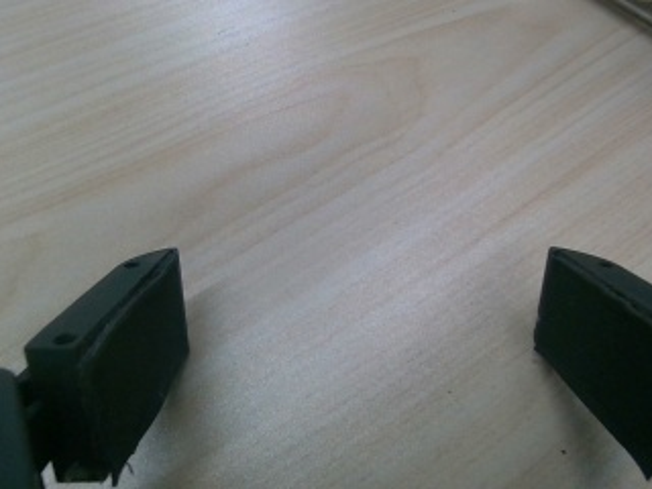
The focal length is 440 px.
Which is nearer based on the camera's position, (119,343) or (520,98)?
(119,343)

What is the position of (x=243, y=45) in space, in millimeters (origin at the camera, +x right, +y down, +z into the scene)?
(-28, -68, 150)

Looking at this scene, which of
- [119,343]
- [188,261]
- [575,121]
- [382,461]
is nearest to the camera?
[119,343]

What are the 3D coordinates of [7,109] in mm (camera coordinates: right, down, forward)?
(-99, -42, 135)

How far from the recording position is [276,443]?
9.1 cm

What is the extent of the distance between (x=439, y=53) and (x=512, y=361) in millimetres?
103

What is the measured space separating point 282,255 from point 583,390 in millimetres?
70

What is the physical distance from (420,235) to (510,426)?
0.049 meters

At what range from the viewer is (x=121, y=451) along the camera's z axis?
2.54 inches

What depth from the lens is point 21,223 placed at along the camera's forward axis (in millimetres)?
115

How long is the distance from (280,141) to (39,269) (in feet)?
0.236

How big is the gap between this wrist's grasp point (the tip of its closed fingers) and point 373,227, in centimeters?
1.3

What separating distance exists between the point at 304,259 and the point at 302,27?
9.1 centimetres

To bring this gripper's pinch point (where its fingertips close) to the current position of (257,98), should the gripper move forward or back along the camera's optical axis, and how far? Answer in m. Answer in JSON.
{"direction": "forward", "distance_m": 0.025}

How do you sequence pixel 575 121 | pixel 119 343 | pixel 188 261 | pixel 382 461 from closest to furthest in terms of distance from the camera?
pixel 119 343
pixel 382 461
pixel 188 261
pixel 575 121

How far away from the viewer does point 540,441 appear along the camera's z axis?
0.092 m

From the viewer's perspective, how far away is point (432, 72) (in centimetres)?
14.5

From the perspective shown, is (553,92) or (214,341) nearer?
(214,341)

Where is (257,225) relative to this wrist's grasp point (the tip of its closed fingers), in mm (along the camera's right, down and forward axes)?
(-25, -13, 2)

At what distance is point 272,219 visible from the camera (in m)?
0.117

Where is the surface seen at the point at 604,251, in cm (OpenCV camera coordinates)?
(7.1, 0.2, 11.4)

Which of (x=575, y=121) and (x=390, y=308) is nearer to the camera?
(x=390, y=308)

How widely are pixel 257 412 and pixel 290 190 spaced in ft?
0.190

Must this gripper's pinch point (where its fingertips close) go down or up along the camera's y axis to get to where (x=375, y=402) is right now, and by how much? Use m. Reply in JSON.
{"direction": "down", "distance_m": 0.027}

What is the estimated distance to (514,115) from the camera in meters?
0.137

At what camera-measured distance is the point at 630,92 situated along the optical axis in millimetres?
142

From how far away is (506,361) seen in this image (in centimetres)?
10.0
